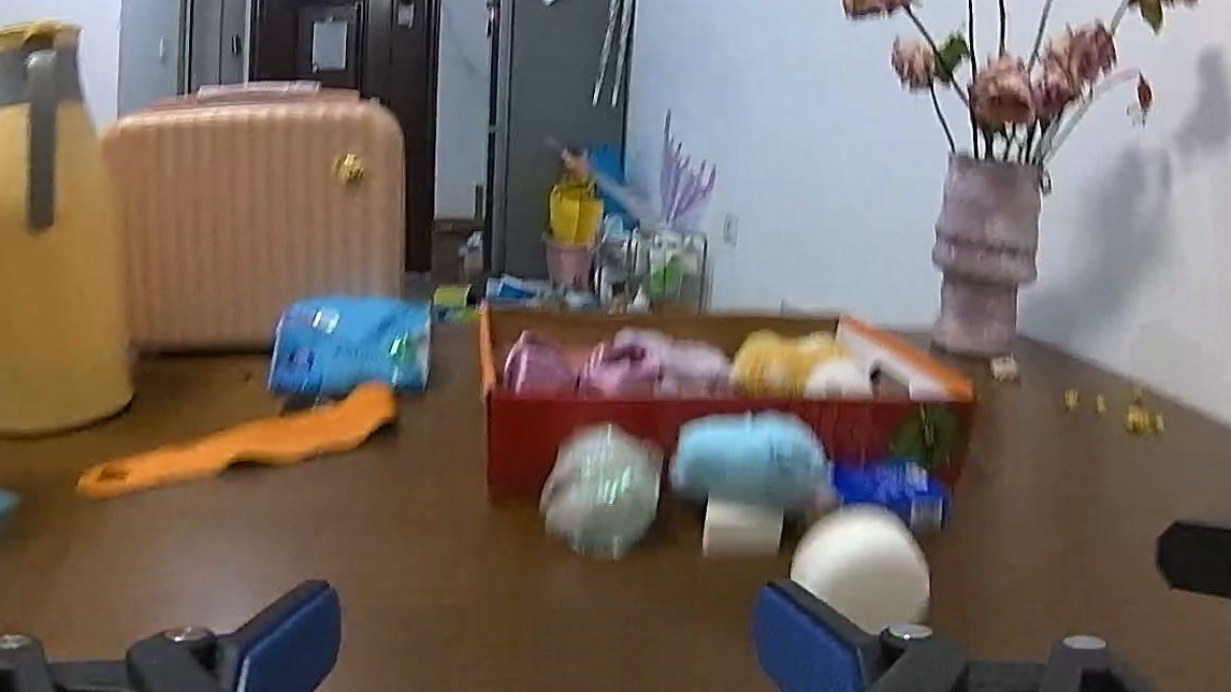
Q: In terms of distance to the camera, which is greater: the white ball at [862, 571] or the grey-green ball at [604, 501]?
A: the grey-green ball
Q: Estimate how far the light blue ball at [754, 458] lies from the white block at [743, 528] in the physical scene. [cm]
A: 4.1 cm
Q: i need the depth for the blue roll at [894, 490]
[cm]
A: 44.4 cm
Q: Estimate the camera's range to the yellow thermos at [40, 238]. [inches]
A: 19.0 in
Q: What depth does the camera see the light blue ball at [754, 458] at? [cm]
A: 41.1 cm
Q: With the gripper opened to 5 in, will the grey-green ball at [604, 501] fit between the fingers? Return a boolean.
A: true
